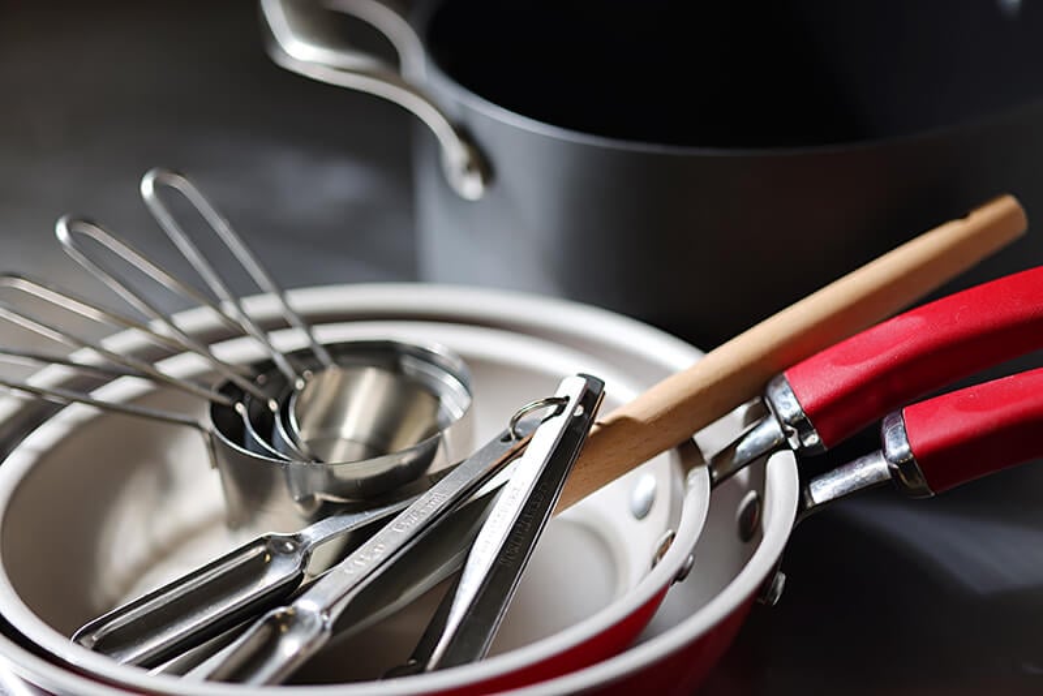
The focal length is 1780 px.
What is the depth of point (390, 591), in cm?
47.7
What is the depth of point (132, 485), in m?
0.562
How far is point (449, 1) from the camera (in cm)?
68.1
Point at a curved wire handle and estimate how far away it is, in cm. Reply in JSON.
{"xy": [154, 273], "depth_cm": 57.7}
